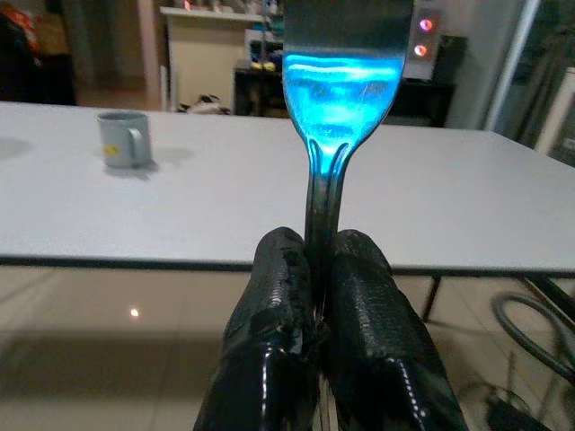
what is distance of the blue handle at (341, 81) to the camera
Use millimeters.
Approximately 103 mm.
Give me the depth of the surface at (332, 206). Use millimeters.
Approximately 92 mm.
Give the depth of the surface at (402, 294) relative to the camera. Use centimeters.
Approximately 7.4 cm.
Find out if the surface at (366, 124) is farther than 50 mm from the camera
Yes.
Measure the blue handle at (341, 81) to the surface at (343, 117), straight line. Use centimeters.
Approximately 1.1 cm.
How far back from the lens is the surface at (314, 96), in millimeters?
Approximately 104 mm.
